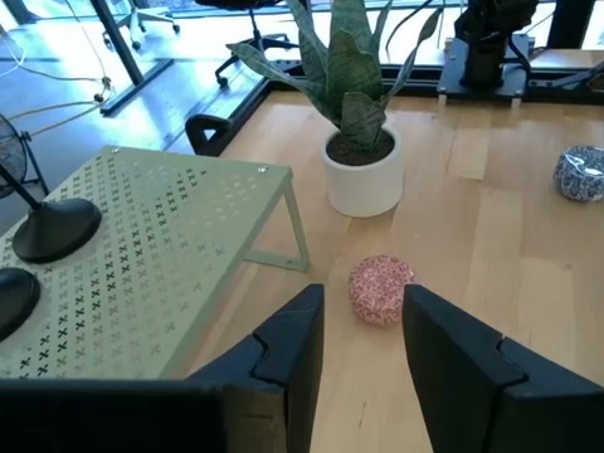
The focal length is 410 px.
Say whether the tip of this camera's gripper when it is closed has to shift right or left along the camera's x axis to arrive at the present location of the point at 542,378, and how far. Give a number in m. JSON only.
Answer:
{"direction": "right", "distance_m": 0.019}

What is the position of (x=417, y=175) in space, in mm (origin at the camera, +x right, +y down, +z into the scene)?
(151, -67, 526)

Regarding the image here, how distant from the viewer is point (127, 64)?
2946 millimetres

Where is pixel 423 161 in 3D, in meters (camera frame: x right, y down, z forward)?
(0.165, -0.088, 0.545)

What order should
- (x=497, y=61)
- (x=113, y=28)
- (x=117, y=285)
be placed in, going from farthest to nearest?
(x=113, y=28) > (x=497, y=61) > (x=117, y=285)

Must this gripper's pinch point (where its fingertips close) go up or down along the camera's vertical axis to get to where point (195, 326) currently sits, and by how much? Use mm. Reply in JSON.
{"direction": "down", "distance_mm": 43}

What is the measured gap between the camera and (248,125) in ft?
2.265

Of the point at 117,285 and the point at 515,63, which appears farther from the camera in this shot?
the point at 515,63

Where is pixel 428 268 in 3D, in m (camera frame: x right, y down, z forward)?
(0.134, 0.045, 0.423)

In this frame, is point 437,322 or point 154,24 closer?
point 437,322

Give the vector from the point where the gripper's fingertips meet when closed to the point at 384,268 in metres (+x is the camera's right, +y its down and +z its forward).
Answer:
(0.062, 0.020, 0.275)

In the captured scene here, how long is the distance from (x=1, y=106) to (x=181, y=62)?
137.0 centimetres

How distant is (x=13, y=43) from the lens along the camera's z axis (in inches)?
163.68

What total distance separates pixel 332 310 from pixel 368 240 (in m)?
0.099

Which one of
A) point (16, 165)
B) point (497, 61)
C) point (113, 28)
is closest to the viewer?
point (497, 61)

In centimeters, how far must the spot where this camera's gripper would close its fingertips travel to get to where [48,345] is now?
24.8

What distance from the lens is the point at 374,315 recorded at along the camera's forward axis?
367 mm

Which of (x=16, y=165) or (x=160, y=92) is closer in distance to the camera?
(x=16, y=165)

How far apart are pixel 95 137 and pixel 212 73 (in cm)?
91.8

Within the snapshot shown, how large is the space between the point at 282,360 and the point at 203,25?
4137 mm

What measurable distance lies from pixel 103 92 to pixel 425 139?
3.014 m

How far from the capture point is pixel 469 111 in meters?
0.606

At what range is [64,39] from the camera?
156.82 inches

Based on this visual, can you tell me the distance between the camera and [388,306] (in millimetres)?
360

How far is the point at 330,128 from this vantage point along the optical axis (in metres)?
0.638

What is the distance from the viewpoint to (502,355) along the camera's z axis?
0.214ft

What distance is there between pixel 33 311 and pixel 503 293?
15.56 inches
